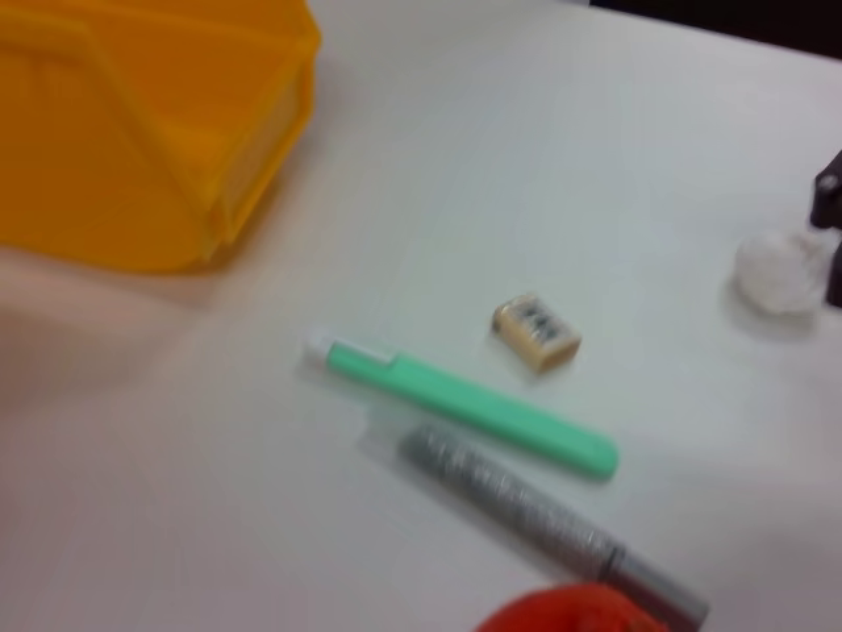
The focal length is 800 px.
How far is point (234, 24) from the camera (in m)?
0.384
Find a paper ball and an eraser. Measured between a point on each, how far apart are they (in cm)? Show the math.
Paper ball: at (780, 274), depth ≈ 36.0 cm
Eraser: at (537, 329), depth ≈ 33.0 cm
Gap in the image plane ≈ 11.5 cm
Depth gap = 36.0 − 33.0 = 3.0 cm
Distance = √(gap in the image plane² + depth gap²) = √(11.5² + 3.0²) = 11.9 cm
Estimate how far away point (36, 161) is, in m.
0.307
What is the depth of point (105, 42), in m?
0.399
